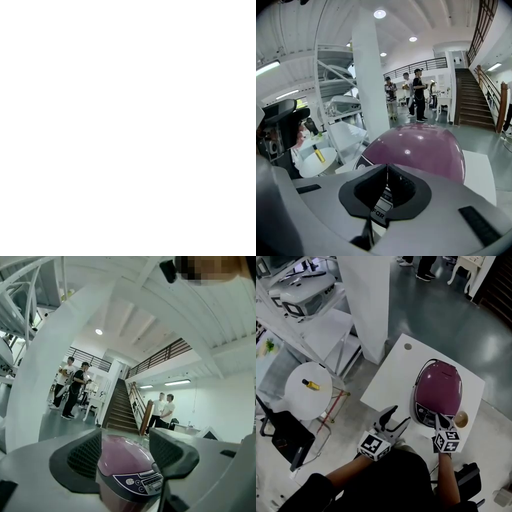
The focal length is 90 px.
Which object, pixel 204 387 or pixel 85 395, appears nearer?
pixel 204 387

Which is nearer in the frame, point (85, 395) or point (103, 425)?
point (103, 425)

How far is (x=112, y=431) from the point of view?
2.338 metres

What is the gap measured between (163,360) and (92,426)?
139.94 inches

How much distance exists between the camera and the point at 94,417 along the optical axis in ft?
10.210

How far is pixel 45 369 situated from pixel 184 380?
3488 millimetres

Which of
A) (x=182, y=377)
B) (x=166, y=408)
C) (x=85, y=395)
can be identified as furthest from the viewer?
(x=85, y=395)

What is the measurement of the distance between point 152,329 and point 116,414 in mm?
5859

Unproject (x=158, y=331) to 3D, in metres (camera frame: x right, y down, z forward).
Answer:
(2.111, -3.645, 5.403)

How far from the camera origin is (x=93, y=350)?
659.5 cm

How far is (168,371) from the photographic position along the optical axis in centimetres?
296.8

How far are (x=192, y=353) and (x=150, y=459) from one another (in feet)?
8.794

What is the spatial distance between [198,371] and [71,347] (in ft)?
25.583

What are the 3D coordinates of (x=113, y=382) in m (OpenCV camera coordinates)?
(-0.456, -0.047, 2.666)

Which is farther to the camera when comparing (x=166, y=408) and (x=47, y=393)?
(x=166, y=408)

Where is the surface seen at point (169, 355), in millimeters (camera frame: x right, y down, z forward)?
(1639, -1145, 3208)

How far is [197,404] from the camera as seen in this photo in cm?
254.1

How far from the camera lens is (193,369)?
253.1 centimetres

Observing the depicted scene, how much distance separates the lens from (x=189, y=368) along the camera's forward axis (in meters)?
2.284

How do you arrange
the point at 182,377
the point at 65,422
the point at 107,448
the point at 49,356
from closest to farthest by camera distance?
1. the point at 107,448
2. the point at 49,356
3. the point at 65,422
4. the point at 182,377

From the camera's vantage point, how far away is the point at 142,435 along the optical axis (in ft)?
8.916

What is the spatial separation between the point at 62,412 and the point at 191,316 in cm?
411.1

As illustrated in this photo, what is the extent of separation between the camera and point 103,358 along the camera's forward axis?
23.378ft
